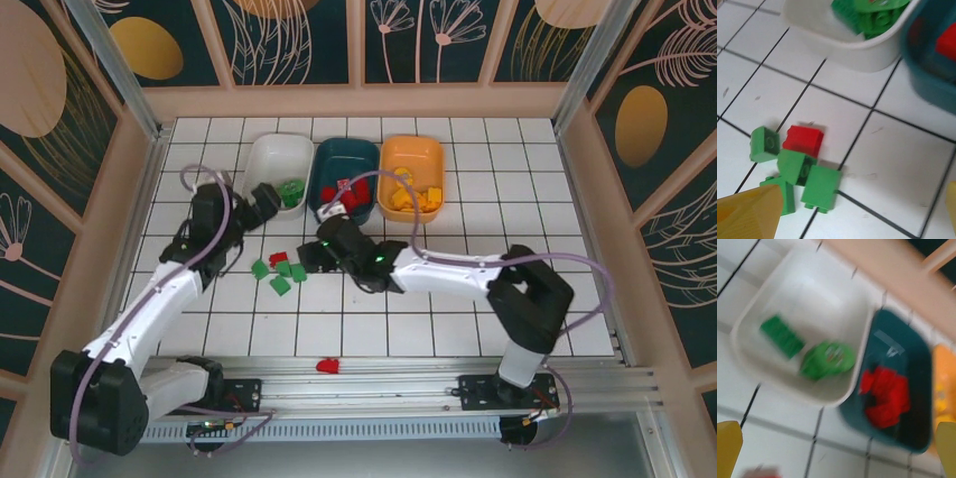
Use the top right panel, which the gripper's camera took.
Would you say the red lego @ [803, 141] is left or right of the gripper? Left, I think.
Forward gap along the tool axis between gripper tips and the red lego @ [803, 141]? I'd say 121 mm.
